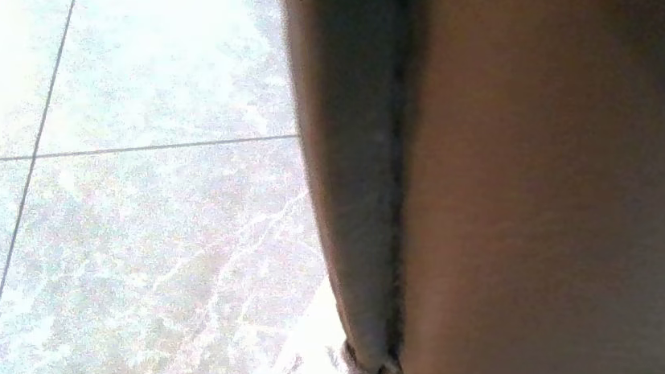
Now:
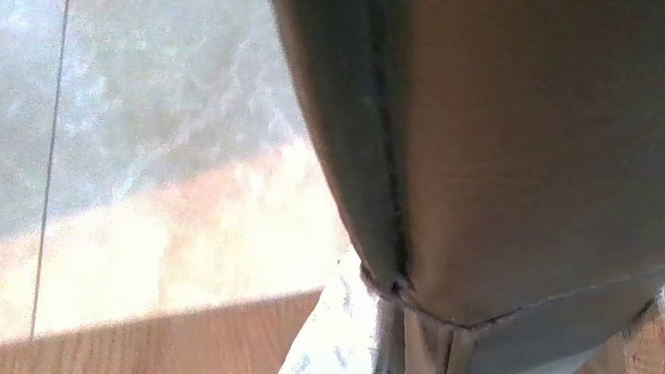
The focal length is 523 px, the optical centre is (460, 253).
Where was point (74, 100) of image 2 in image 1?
[7, 352]
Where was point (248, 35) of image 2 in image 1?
[230, 258]
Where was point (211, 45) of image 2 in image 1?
[187, 271]
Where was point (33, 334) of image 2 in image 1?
out of view
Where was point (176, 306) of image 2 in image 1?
out of view
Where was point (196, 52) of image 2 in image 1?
[168, 281]
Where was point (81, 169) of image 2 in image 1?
out of view
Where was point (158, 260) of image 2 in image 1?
out of view
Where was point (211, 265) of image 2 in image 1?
out of view
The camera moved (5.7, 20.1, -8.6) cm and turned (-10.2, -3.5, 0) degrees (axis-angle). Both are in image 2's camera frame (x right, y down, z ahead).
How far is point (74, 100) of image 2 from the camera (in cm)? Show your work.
Match in image 1: (7, 352)
Lens distortion: small
Corrected for the turn = (7, 352) rotated by (10.2, 3.5, 0) degrees = (67, 255)
Parallax in y = 255 - 100 = 155 px
Pixels from centre = 255 - 253 = 2 px
Depth = (focal length × move down - pixels from centre × move ahead) / parallax = (523 × 20.1 - 2 × (-8.6)) / 155 = (10512.3 - (-17.2)) / 155 = 10529.5 / 155 = 67.9 cm
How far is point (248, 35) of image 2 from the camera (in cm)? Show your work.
Match in image 1: (230, 258)
Lens distortion: small
Corrected for the turn = (230, 258) rotated by (10.2, 3.5, 0) degrees = (264, 165)
Parallax in y = 165 - 35 = 130 px
Pixels from centre = 165 - 253 = -88 px
Depth = (focal length × move down - pixels from centre × move ahead) / parallax = (523 × 20.1 - (-88) × (-8.6)) / 130 = (10512.3 - 756.8) / 130 = 9755.5 / 130 = 75.0 cm
